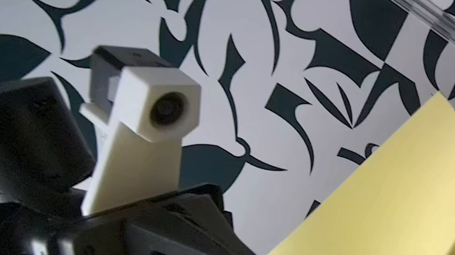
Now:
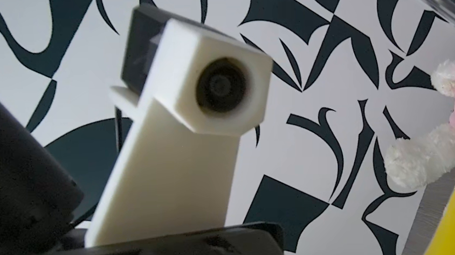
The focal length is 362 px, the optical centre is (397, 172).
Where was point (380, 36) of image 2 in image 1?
[425, 82]
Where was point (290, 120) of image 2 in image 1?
[340, 153]
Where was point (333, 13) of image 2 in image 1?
[384, 61]
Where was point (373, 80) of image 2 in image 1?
hidden
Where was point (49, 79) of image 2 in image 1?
hidden
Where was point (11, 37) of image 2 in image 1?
hidden
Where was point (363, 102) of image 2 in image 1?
hidden
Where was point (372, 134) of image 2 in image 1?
hidden
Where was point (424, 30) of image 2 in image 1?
out of view
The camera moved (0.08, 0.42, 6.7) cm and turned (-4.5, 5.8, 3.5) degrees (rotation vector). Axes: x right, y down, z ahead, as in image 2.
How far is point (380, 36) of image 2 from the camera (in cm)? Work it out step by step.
Match in image 1: (425, 82)
Lens distortion: small, but non-square pixels can throw off triangulation
Depth ~ 76.5 cm
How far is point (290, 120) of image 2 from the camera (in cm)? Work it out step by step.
Match in image 1: (340, 153)
Lens distortion: small
With the camera's turn undone = (340, 153) rotated by (4.5, -5.8, -3.5) degrees = (299, 128)
Disparity in x = 299 - 290 = 9 px, too small to triangulate
Depth ~ 69.7 cm
